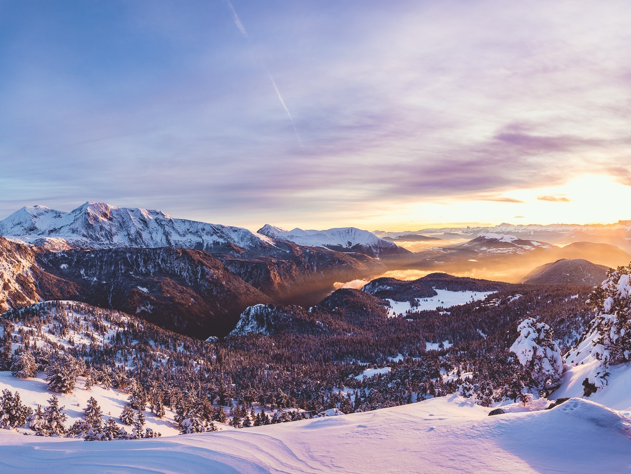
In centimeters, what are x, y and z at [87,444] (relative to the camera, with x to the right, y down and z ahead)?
(-912, 839, 1456)

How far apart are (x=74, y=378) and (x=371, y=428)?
55679 mm

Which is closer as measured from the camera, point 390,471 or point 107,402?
point 390,471

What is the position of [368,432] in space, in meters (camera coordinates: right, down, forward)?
(2.56, 9.05, 15.58)

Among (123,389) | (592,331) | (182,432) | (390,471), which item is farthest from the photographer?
(123,389)

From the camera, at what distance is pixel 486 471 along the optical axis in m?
10.6

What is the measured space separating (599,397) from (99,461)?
111 ft

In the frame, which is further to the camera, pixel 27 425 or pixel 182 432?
pixel 182 432

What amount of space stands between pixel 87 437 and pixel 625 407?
41858mm

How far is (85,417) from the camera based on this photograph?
146 ft

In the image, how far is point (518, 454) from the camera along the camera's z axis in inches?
453

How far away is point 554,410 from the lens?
13475mm

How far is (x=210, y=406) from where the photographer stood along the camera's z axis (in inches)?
2953

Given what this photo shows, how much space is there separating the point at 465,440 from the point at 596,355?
2678 cm

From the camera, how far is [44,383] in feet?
179

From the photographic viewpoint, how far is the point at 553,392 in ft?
112

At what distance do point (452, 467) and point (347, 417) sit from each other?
9916 millimetres

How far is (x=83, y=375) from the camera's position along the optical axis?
66.9 meters

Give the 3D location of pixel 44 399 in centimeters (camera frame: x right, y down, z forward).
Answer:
(-3481, 2116, 4732)

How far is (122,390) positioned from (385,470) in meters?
76.8

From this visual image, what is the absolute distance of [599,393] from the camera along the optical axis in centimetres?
2635

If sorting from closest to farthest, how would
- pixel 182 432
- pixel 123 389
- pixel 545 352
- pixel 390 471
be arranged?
pixel 390 471 < pixel 545 352 < pixel 182 432 < pixel 123 389

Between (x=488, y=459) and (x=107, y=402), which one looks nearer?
(x=488, y=459)
